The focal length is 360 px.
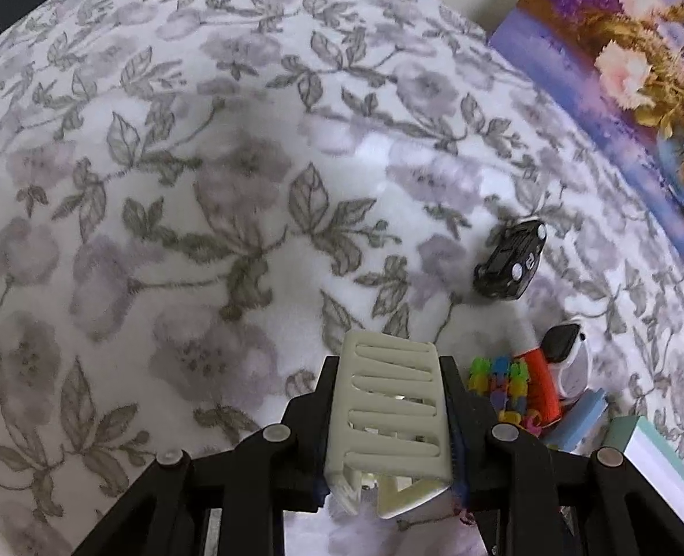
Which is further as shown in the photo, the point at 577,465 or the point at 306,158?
the point at 306,158

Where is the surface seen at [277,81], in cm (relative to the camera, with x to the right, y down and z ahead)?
(-5.6, -15.6, 25.1)

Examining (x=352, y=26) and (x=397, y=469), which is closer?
(x=397, y=469)

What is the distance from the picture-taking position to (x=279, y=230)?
21.4 centimetres

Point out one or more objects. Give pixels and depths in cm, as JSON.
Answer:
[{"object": "cream slotted clip", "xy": [389, 402], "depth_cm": 8.9}, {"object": "floral blanket", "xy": [168, 203], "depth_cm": 20.3}]

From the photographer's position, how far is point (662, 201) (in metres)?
0.302

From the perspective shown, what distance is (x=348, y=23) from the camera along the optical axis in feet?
0.972

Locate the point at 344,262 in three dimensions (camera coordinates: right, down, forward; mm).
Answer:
(1, -10, 216)

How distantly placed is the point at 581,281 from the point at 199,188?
0.304 m

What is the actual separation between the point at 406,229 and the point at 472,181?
0.232 feet

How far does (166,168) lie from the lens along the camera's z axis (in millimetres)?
209

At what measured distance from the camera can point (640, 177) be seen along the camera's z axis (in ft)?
1.013

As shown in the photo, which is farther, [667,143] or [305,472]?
[667,143]

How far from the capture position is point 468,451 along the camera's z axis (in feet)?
0.231

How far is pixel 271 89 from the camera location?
9.73 inches

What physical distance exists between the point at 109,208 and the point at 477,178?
0.263m

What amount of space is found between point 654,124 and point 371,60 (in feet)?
1.088

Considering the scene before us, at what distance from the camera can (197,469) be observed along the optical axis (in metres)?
0.070
